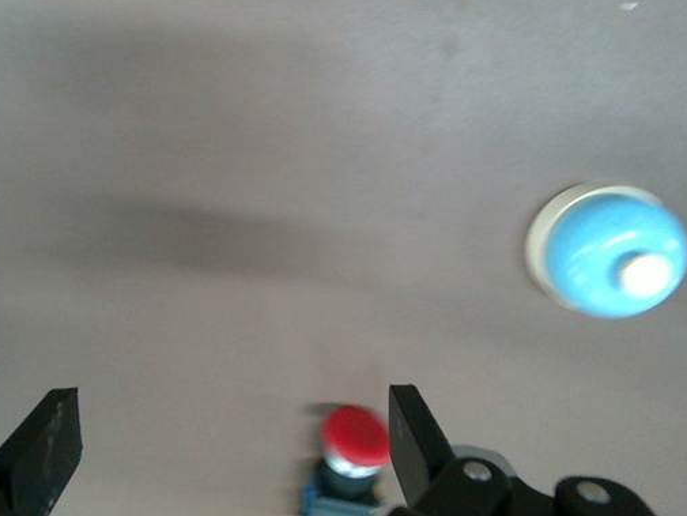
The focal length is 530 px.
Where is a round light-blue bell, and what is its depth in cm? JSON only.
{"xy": [608, 252], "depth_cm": 22.6}
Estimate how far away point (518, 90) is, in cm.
24.6
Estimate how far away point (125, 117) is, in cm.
25.8
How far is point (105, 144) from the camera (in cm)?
26.2
